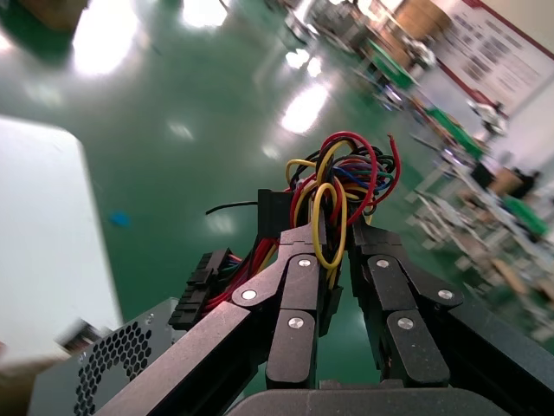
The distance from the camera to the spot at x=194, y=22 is 414 centimeters.
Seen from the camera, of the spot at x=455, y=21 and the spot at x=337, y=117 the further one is the spot at x=455, y=21.
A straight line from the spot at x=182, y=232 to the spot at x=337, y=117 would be 330 centimeters long.
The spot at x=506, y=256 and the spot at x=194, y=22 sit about 428 centimeters from each other.
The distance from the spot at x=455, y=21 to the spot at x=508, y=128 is 229 centimeters.
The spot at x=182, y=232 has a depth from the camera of 199 centimeters.
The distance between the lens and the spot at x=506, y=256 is 400 centimeters.
